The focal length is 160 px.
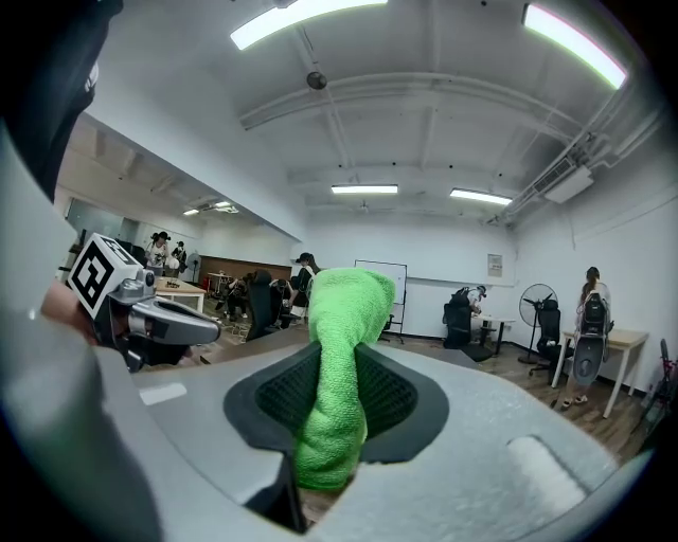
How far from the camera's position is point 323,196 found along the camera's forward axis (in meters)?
3.745

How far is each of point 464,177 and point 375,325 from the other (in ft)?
11.708

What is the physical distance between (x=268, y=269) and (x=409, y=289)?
385.1 cm

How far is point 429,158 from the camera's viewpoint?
220.8 centimetres

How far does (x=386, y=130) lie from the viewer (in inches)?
75.62

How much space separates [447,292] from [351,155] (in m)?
3.461

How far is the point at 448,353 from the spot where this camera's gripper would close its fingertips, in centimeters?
110.6

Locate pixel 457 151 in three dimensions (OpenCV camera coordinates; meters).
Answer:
(1.866, -1.813, 1.901)

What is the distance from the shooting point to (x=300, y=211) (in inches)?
148.73

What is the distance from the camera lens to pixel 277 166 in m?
2.745

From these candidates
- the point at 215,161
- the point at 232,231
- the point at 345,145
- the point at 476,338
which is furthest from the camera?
the point at 232,231

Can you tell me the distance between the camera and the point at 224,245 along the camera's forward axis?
5.100m

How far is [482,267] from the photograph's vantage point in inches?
117.91

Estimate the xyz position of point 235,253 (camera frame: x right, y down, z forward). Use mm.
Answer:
(-3558, -393, 4881)

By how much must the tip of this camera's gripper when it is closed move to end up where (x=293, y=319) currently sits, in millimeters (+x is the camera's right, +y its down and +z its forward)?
(-532, 577, 1663)

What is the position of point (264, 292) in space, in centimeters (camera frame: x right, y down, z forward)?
(-79.7, 29.0, 157.4)

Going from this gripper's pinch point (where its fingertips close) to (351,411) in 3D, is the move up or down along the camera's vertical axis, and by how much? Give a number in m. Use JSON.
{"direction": "down", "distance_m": 0.043}

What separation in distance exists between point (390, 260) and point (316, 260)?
6.039 ft

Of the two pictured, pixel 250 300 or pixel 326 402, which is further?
pixel 250 300

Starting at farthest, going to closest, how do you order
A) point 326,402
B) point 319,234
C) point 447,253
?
point 319,234 > point 447,253 > point 326,402

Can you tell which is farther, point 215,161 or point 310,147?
point 310,147

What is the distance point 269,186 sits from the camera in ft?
8.847

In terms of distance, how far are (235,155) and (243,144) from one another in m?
0.247

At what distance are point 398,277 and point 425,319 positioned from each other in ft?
3.805

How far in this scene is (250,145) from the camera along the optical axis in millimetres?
2046

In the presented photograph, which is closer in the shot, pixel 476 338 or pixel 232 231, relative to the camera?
pixel 476 338

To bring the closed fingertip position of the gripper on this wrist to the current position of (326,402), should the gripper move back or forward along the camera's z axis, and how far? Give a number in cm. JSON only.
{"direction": "back", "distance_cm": 2.1}
